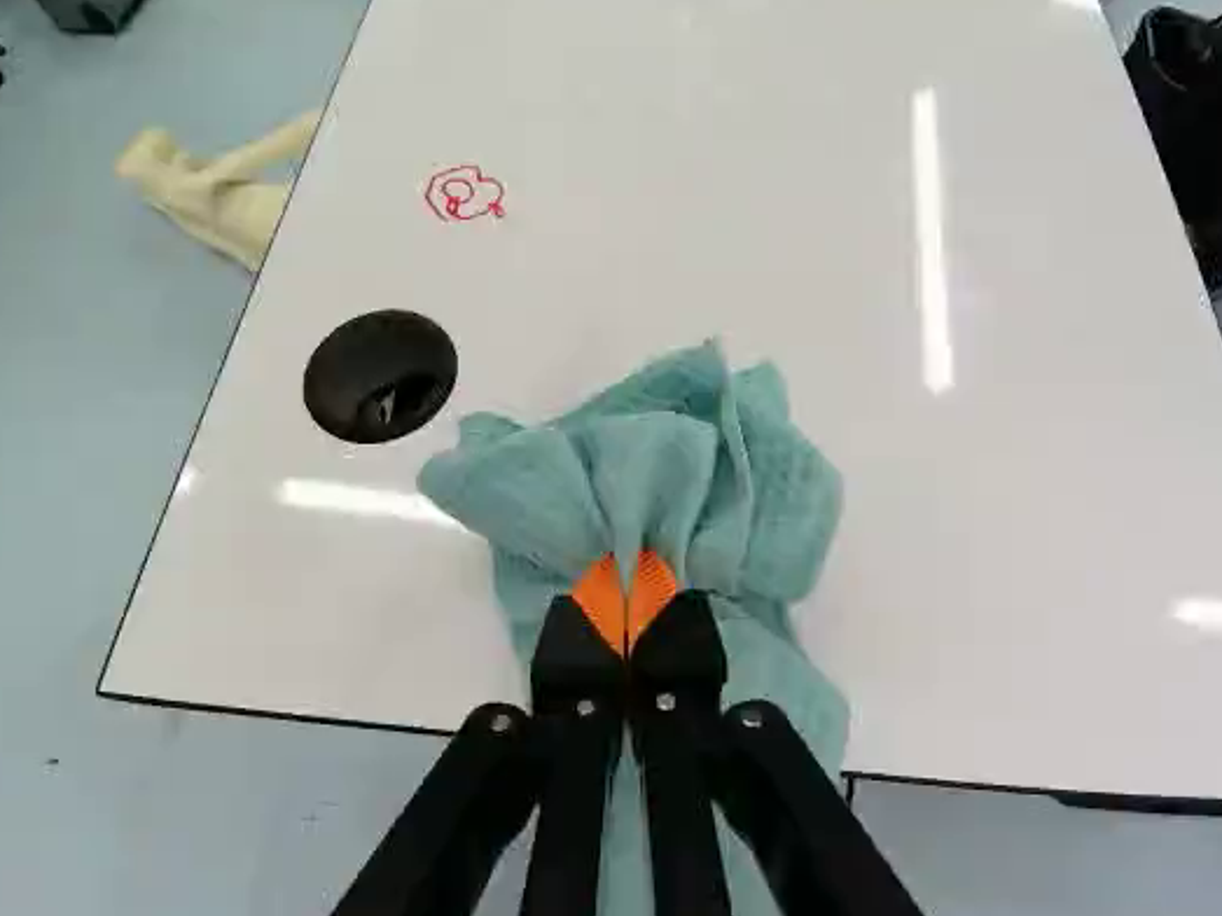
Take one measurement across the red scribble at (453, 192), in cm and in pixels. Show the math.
Physical size ≈ 5.3 cm
Endpoints: (426, 192), (503, 192)
Size in pixels = 503 - 426 = 77 px
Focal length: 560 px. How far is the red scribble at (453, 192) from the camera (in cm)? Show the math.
Distance = focal length × physical size / size in pixels = 560 × 5.3 / 77 = 38.5 cm
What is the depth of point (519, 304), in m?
0.343
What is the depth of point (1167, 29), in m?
1.017
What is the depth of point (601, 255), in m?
0.356
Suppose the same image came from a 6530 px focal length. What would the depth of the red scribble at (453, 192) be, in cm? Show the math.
Distance = focal length × physical size / size in pixels = 6530 × 5.3 / 77 = 449.5 cm
